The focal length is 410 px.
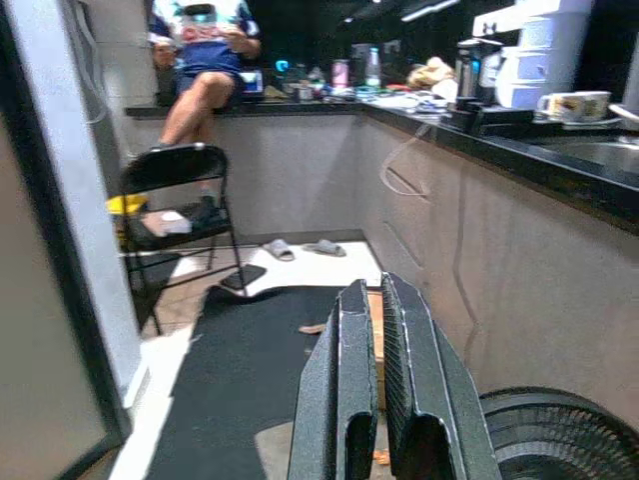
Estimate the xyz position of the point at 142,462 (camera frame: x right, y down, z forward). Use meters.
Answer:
(-0.493, 0.608, 1.115)

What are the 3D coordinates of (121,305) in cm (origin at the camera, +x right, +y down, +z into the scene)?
(-59.4, 19.4, 120.3)

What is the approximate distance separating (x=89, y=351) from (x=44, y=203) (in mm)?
391

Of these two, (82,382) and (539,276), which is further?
(82,382)

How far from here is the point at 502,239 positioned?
0.906 meters

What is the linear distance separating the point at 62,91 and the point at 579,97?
53.49 inches

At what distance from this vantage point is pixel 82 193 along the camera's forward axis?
1.012 m

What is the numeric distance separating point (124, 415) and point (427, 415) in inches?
52.57

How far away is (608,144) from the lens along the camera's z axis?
0.932 meters

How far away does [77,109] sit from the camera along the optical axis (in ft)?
3.312

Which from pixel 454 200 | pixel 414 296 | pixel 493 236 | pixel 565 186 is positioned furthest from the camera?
pixel 454 200

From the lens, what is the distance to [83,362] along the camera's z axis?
1.031 m

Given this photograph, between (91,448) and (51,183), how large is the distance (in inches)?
28.10

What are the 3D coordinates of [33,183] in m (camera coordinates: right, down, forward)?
(-0.616, -0.119, 0.869)

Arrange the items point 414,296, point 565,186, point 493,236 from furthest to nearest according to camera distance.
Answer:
point 493,236 > point 565,186 > point 414,296

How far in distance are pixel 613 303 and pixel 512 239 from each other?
0.910ft

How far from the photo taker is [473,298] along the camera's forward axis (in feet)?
3.497

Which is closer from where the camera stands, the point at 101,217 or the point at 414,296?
the point at 414,296

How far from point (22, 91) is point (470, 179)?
101.0 cm

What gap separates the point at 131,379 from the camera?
1.247 m

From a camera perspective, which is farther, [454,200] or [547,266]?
[454,200]

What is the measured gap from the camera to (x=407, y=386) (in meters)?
0.071

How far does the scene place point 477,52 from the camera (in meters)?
1.583
